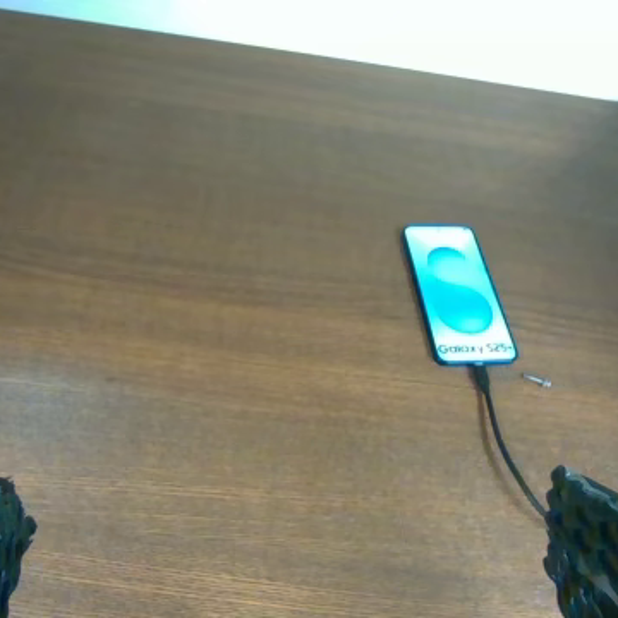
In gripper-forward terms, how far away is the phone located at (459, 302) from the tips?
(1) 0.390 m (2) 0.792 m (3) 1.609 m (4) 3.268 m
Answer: 1
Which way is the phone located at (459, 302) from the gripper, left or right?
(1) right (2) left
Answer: 1
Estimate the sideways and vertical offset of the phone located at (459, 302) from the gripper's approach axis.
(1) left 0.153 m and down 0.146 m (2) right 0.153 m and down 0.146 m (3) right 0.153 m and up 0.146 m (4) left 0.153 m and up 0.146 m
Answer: 2
